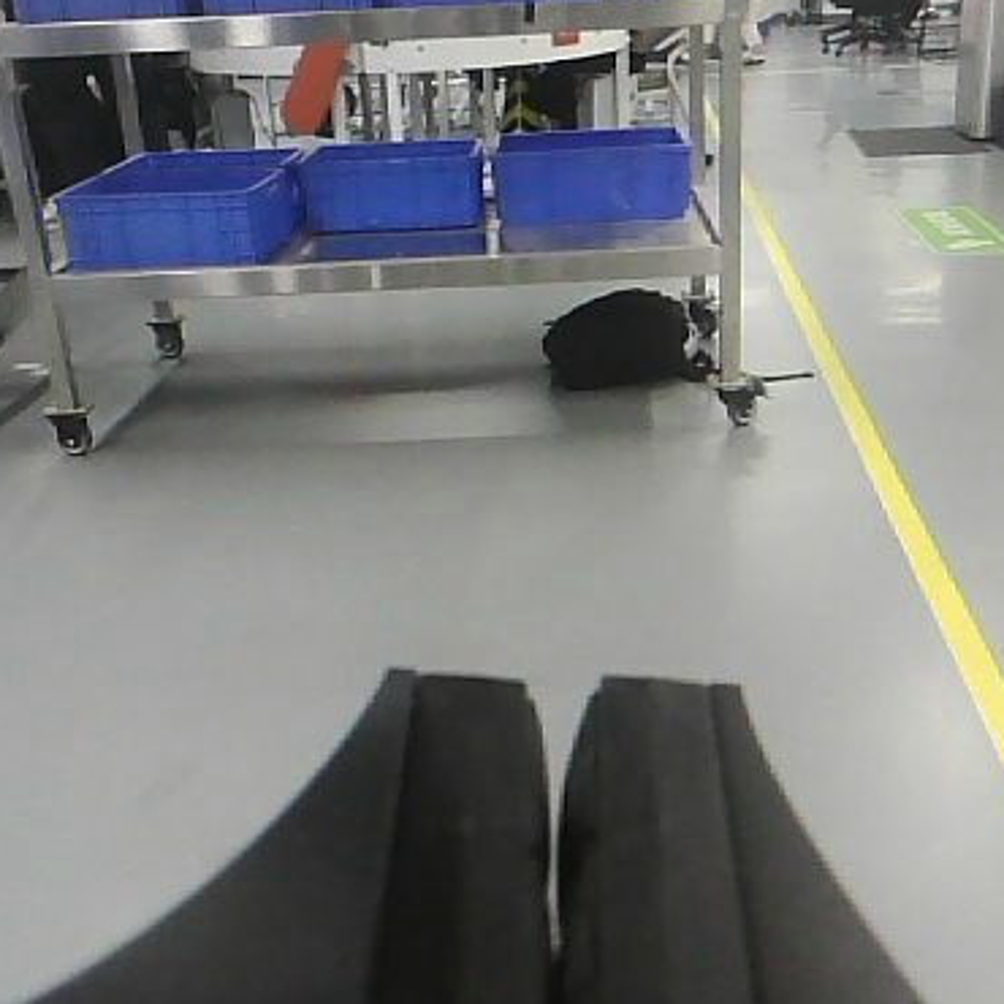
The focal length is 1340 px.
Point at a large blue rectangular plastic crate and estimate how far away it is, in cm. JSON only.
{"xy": [185, 207], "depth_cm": 267.0}
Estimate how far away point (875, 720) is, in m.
1.759
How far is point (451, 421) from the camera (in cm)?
287.5
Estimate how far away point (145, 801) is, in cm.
166.8
